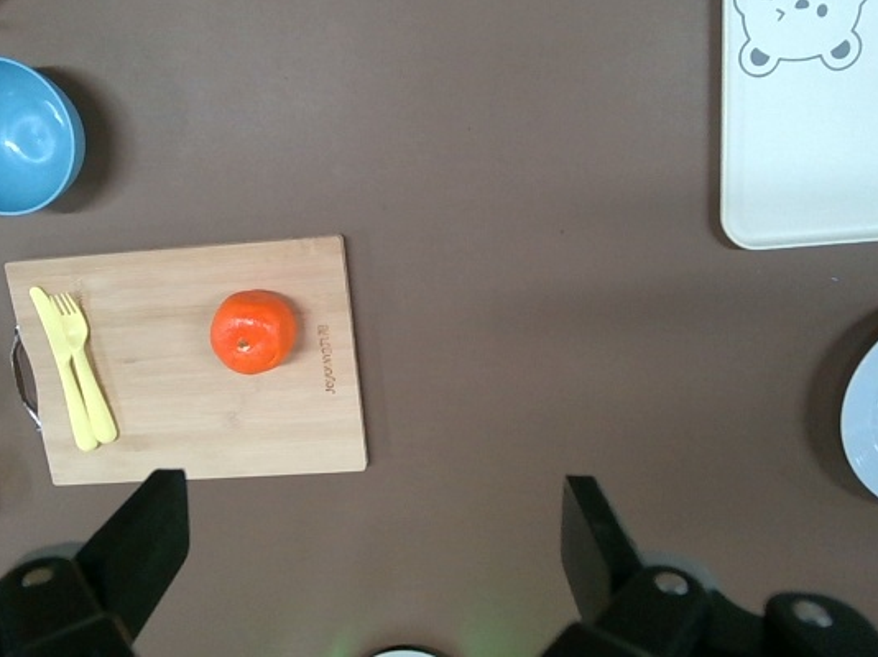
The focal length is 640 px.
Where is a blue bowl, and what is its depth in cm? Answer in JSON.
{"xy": [4, 130], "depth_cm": 57.9}
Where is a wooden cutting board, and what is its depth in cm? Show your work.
Location: (198, 418)
Edge pixels: (35, 378), (353, 352)
Size in the image = √((353 − 35)² + (378 − 352)²) = 319 px
Real size ≈ 32.2 cm
Depth = focal length × real size ÷ size in the image = 640 × 32.2 ÷ 319 = 64.6 cm
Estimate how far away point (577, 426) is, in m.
0.635
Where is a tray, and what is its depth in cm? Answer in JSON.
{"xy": [829, 17], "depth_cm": 54.8}
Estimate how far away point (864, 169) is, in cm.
57.2
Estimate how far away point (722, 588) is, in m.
0.665
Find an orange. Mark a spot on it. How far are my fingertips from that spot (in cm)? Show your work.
Where the fingertips would meet: pixel (376, 510), depth ≈ 16.4 cm
Orange: pixel (255, 324), depth ≈ 55.4 cm
Forward = object depth − fingertip depth = 55.4 − 16.4 = 39.0 cm
Right of the fingertips ≈ -12.9 cm
Down from the fingertips ≈ -1.5 cm
Straight-line distance = √(forward² + right² + down²) = √(39.0² + (-12.9)² + (-1.5)²) = 41.1 cm
